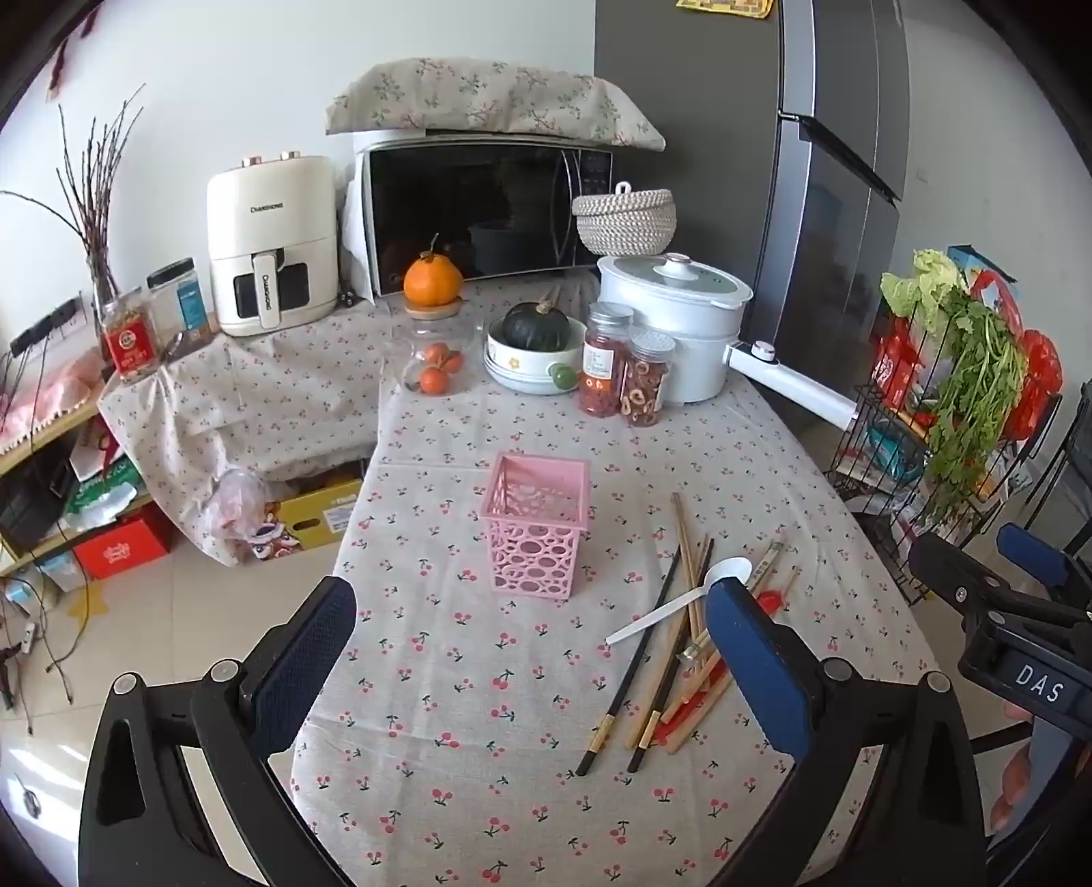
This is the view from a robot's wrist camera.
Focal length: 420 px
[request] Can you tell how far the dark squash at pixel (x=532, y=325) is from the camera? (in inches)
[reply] about 22.6 in
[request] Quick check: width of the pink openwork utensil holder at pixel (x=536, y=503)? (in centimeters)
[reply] about 6.9 cm
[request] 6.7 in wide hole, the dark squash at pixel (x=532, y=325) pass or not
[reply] yes
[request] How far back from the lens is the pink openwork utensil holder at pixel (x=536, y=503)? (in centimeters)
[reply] about 36.6 cm
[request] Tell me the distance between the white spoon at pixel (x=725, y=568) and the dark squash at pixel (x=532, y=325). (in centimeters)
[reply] about 40.7 cm
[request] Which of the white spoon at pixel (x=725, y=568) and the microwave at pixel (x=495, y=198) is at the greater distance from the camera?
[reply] the microwave
